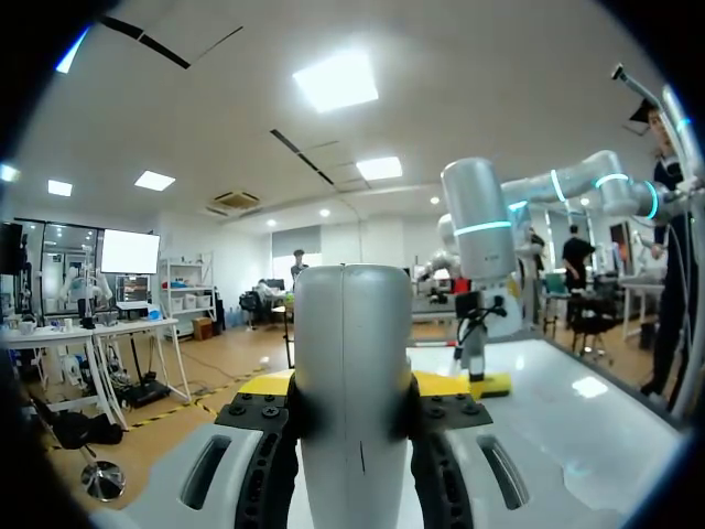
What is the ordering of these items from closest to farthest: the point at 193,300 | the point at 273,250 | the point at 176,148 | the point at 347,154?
the point at 176,148, the point at 347,154, the point at 193,300, the point at 273,250

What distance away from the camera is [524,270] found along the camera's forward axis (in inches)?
71.37

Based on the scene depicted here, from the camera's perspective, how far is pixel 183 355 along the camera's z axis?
2.507 metres

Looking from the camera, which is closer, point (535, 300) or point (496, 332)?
point (496, 332)

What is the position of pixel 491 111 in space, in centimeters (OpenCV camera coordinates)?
(141.5, -170.8, 172.8)

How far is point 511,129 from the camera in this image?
1940 millimetres

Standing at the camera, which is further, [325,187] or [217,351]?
[325,187]

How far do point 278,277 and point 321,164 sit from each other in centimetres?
333.9

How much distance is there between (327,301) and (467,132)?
302.4 cm

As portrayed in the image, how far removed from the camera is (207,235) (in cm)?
434.6

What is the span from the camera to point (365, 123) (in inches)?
84.98

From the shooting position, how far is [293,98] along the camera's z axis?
1632 mm

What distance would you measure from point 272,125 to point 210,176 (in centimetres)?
150.2

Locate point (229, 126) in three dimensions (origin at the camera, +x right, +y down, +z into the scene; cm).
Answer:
(-133.3, -152.3, 179.5)

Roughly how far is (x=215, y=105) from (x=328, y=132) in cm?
130.5

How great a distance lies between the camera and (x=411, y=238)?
4795mm

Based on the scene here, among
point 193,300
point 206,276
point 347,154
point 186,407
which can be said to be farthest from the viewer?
point 206,276

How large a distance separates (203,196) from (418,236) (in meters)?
4.298

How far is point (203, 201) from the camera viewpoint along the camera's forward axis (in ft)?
11.476

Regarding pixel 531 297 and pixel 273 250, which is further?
pixel 273 250

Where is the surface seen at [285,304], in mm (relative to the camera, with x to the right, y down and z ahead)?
(-744, 327, 2308)

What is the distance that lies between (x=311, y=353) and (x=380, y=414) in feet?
0.118

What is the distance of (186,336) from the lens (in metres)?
3.439
